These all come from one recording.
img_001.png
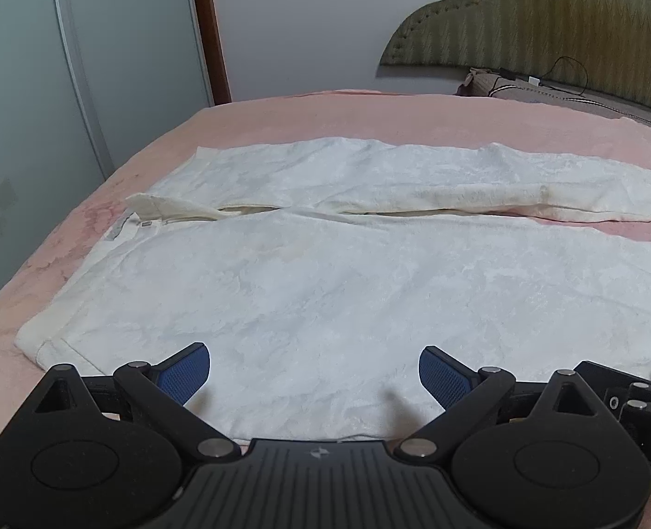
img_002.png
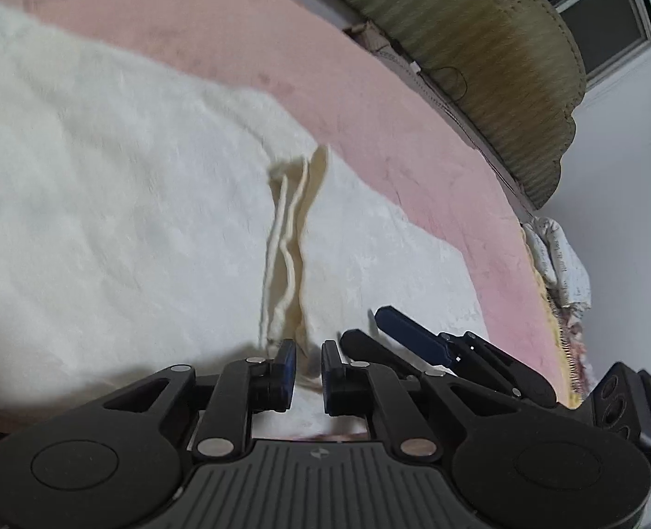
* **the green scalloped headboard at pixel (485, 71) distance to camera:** 50 inches
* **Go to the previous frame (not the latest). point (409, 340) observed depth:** 7 inches
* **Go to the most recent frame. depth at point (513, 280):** 23 inches
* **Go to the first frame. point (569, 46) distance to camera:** 37 inches
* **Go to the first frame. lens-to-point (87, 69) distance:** 28 inches
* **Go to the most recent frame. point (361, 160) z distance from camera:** 14 inches
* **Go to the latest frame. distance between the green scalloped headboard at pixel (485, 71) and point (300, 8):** 46 inches
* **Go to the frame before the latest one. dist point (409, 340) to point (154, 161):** 19 inches
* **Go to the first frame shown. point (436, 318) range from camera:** 7 inches
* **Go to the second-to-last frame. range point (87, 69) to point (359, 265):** 41 inches
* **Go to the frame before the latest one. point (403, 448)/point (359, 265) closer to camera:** Point (403, 448)
